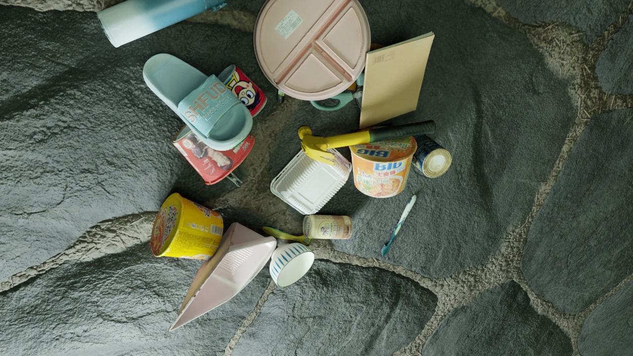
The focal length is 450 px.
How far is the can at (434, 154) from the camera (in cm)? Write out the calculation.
Endpoints: (428, 136), (428, 177)
Actual span ≈ 9.8 cm
Span in pixels = 177 - 136 = 41 px
Distance = focal length × actual span / span in pixels = 450 × 9.8 / 41 = 107.6 cm
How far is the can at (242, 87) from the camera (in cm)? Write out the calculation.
Endpoints: (225, 68), (262, 109)
Actual span ≈ 11.0 cm
Span in pixels = √((262 - 225)² + (109 - 68)²) = 55 px
Distance = focal length × actual span / span in pixels = 450 × 11.0 / 55 = 90.0 cm
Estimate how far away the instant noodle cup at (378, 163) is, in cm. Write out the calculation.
Endpoints: (348, 146), (417, 146)
Actual span ≈ 15.5 cm
Span in pixels = 417 - 348 = 69 px
Distance = focal length × actual span / span in pixels = 450 × 15.5 / 69 = 101.1 cm
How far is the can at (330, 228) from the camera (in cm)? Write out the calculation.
Endpoints: (302, 226), (353, 228)
Actual span ≈ 12.5 cm
Span in pixels = √((353 - 302)² + (228 - 226)²) = 51 px
Distance = focal length × actual span / span in pixels = 450 × 12.5 / 51 = 110.3 cm
